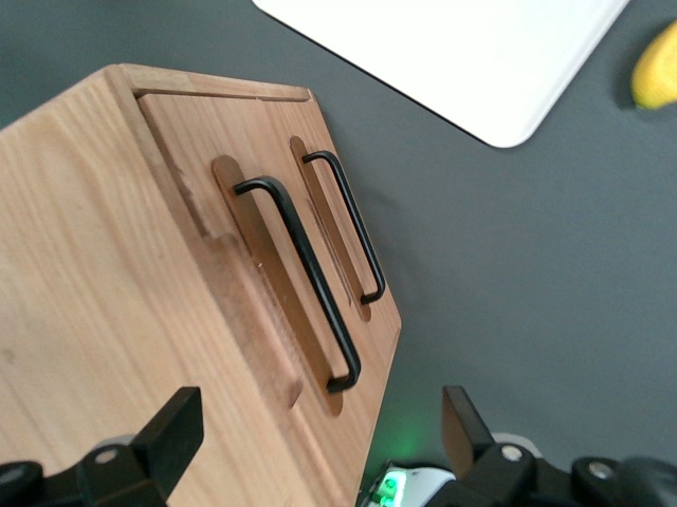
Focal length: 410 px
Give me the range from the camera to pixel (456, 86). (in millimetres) About 462mm.
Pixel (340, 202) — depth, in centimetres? About 47.0cm.
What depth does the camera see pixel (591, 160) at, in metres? About 0.454m.
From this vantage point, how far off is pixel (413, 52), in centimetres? About 46.2cm.
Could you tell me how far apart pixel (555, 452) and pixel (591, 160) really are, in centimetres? About 42.4cm.
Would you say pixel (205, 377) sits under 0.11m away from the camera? Nope.
